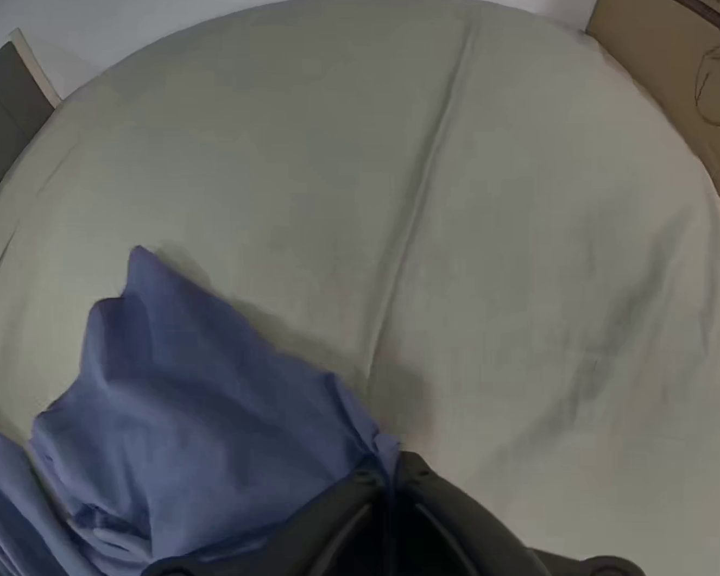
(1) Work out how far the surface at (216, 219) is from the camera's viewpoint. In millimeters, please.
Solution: 173 millimeters
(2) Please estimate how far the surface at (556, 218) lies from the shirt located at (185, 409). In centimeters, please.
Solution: 22.1 centimeters
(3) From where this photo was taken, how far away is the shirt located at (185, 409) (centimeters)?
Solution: 11.7 centimeters
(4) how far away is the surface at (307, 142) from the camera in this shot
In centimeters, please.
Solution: 19.6 centimeters
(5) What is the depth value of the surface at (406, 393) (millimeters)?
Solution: 122 millimeters
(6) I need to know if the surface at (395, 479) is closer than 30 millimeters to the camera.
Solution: no
